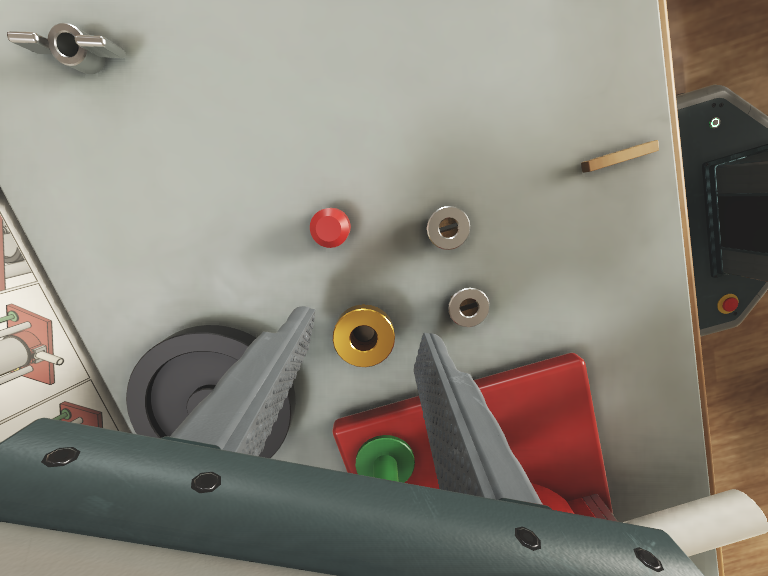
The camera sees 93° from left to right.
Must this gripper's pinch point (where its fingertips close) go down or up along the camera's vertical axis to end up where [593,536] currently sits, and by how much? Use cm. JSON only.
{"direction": "down", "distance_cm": 1.9}

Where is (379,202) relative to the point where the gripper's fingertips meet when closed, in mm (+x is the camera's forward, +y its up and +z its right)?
(10, 80, 8)

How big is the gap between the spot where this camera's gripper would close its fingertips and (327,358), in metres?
0.045

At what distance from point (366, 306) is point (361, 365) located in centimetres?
3.5

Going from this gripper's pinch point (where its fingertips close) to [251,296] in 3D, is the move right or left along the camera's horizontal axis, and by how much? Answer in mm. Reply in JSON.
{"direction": "left", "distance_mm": 72}

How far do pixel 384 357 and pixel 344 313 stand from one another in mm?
35

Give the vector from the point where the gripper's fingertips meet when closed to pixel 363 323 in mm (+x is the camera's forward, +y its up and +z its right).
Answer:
(2, 9, -1)

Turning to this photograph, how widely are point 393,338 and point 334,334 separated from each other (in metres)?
0.034

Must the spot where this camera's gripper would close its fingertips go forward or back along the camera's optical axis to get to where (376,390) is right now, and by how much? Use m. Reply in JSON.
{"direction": "forward", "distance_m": 0.039}

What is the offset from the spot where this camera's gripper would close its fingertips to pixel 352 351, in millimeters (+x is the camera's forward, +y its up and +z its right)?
(6, -7, -8)

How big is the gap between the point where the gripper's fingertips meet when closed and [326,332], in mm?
39

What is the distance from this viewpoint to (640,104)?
20.7cm

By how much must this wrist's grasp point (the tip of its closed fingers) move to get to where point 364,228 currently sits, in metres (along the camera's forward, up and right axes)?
(0.014, 0.065, -0.001)

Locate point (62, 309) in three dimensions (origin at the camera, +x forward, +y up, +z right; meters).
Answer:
(0.231, -0.014, -0.203)

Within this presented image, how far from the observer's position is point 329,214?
0.200m

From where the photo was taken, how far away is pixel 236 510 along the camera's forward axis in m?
0.059

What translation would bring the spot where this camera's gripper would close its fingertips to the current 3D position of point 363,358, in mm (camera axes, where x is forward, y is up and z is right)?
(7, -12, -2)

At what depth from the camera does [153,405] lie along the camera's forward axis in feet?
0.752

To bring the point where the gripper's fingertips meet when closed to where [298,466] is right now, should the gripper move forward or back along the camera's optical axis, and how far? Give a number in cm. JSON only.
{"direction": "back", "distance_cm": 13.5}

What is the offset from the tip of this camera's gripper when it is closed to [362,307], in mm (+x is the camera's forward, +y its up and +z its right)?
(3, 18, -2)
